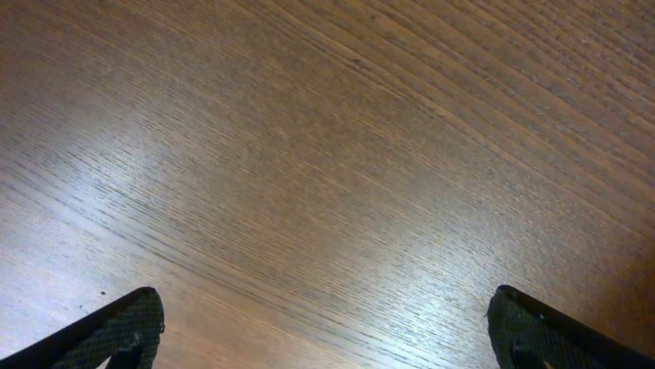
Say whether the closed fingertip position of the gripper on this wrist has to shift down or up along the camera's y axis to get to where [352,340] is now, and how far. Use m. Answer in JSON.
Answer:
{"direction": "down", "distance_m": 0.075}

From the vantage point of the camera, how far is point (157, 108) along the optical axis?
0.181 meters

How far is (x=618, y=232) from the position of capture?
174 millimetres

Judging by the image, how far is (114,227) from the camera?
0.219 meters

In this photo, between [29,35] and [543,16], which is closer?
[543,16]

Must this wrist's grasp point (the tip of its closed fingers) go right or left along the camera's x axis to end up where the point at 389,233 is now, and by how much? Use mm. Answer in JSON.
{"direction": "right", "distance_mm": 35}

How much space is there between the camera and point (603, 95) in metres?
0.149

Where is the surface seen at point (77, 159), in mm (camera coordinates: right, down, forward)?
(-155, -16, 201)

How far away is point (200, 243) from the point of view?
21.4 cm

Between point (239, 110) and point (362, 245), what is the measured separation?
10.4cm

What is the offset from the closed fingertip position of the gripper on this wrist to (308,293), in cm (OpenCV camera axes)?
(-1.3, 3.8, 12.4)

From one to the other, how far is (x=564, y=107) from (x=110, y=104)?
0.768ft

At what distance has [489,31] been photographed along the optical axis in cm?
14.5

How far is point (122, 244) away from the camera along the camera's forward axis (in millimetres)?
224

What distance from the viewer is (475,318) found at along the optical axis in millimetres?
210

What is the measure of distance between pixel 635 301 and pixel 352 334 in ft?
0.554

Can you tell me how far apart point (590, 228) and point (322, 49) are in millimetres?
168

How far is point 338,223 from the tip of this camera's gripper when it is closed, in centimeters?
10.1

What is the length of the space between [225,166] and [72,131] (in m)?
0.095

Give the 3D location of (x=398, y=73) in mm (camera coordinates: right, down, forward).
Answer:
(33, -53, 157)

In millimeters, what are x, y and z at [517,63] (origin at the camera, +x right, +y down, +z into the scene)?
(85, -55, 149)

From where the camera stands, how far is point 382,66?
0.516 feet

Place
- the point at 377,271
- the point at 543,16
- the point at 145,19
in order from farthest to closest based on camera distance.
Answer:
the point at 377,271, the point at 145,19, the point at 543,16

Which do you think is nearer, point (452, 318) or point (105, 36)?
point (105, 36)

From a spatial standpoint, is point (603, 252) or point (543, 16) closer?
point (543, 16)

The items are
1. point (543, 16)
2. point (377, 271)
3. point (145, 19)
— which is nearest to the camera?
point (543, 16)

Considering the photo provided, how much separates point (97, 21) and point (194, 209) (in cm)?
11.1
